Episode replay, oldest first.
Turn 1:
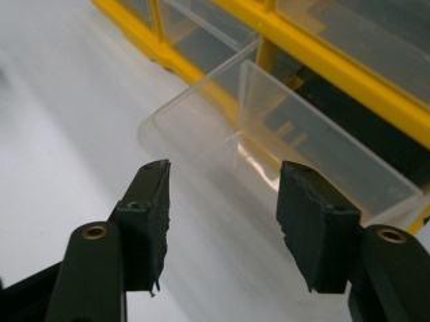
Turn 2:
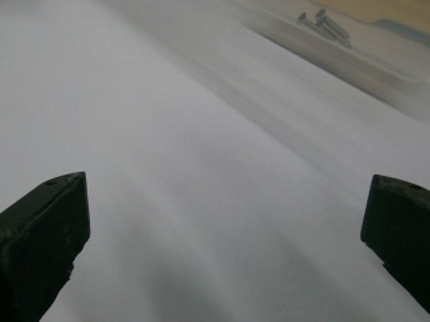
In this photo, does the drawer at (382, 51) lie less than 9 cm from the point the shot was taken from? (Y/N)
N
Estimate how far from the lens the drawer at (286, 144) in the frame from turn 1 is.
20.0 cm
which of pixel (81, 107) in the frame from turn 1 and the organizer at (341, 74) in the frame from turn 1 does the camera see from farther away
pixel (81, 107) in the frame from turn 1
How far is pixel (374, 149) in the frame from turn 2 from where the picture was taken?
15.5 cm
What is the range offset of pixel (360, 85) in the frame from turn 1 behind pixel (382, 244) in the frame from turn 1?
7.9 cm
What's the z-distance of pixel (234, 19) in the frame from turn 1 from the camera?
18.2 cm
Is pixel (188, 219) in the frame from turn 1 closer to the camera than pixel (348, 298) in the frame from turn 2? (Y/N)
N
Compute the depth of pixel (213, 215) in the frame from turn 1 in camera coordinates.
23.4 cm
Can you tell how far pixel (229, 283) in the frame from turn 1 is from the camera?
21.2 cm
